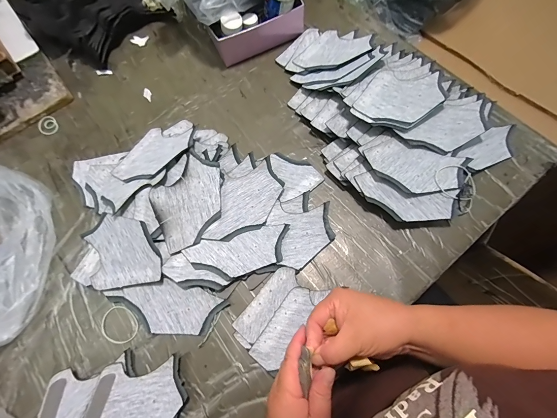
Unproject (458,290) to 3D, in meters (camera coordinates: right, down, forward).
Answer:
(0.412, 0.186, 0.647)

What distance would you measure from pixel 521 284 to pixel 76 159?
32.71 inches

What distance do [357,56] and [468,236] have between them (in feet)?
1.105

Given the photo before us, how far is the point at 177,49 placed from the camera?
0.559m

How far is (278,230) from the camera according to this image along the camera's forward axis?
1.318 feet

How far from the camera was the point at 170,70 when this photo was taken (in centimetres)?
54.0

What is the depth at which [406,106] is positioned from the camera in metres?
0.427

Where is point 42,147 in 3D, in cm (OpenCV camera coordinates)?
(-41.5, -10.9, 49.7)

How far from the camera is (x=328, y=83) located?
1.547ft

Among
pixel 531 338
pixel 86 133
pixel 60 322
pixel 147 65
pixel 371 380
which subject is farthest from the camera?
pixel 147 65

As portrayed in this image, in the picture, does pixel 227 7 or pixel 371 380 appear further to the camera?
pixel 227 7

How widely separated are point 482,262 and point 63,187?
76.6 cm

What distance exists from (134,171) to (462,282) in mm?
700

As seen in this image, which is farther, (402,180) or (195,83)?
(195,83)

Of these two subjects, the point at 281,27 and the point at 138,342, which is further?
the point at 281,27

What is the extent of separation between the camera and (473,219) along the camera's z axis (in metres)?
0.400

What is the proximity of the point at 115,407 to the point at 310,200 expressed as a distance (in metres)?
0.361

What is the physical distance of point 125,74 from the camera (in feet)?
1.785

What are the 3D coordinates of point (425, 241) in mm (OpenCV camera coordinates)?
(207, 45, 396)

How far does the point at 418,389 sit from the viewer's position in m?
0.252

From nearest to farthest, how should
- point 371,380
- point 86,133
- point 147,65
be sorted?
point 371,380 → point 86,133 → point 147,65

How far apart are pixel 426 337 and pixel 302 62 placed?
0.467 meters

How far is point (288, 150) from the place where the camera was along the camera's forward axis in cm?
46.5
